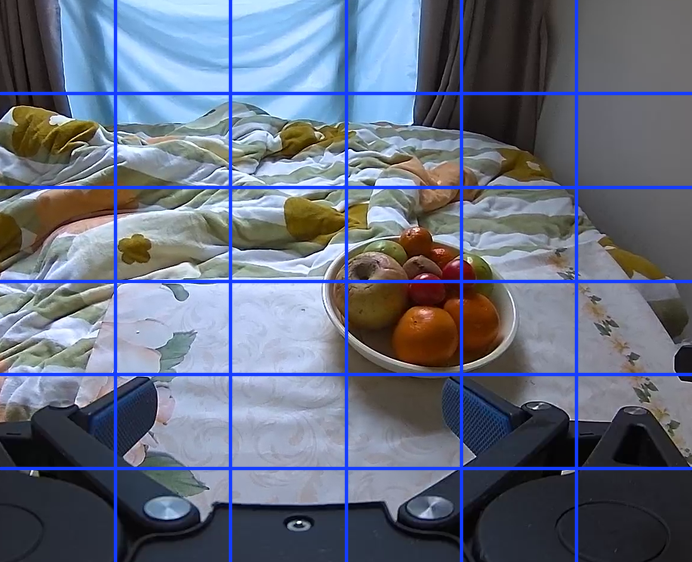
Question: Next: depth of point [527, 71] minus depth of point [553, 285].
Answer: 79.0 cm

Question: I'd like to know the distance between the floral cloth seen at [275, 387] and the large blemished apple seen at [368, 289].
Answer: 11.4 cm

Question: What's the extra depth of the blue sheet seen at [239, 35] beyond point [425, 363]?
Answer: 94.7 cm

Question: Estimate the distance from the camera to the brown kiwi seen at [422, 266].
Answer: 40.4 cm

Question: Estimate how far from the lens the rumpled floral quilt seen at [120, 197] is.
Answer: 83.9 cm

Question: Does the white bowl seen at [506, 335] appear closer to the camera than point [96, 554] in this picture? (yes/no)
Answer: No

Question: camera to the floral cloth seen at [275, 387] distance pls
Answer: 36.3 cm

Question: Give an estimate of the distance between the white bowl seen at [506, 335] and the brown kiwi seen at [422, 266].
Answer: 10.3 cm

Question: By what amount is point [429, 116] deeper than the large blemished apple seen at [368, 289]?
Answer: 108.5 cm

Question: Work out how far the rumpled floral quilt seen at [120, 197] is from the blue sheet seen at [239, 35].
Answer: 81.2 cm

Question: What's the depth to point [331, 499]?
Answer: 28.9 cm

